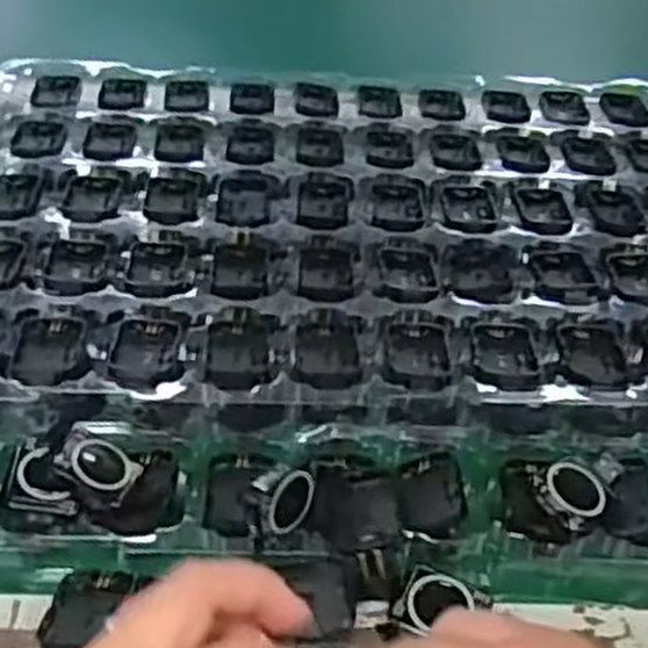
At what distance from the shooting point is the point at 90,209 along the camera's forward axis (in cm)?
55.2

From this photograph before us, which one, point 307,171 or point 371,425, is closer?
point 371,425

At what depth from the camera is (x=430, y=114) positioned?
66.1 cm

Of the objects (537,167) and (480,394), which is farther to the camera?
(537,167)

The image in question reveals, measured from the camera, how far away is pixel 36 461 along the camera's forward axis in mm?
422

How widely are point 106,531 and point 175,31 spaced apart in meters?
1.57

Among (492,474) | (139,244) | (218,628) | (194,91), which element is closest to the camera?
(218,628)

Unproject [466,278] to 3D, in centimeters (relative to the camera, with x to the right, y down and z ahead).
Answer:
(8.2, -2.7, 52.8)

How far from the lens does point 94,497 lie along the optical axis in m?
0.42

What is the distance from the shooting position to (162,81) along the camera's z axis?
0.67m

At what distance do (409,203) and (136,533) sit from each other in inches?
10.60

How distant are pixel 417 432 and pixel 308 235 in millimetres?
151

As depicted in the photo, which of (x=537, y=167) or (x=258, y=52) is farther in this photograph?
(x=258, y=52)

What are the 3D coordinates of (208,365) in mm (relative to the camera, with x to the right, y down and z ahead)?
(-59, 21, 469)

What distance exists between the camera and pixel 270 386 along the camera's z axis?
18.14 inches

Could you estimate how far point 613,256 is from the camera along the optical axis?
1.801 feet

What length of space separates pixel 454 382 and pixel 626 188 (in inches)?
8.95

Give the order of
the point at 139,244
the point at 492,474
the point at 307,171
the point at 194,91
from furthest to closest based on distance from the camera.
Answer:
the point at 194,91 > the point at 307,171 > the point at 139,244 > the point at 492,474

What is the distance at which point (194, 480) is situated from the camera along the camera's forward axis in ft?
1.44

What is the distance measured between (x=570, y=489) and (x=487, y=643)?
0.548 feet

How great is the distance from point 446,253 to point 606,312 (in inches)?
3.82

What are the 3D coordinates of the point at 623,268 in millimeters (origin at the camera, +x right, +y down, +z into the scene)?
(177, -33, 542)

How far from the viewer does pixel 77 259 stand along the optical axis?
52.0 centimetres
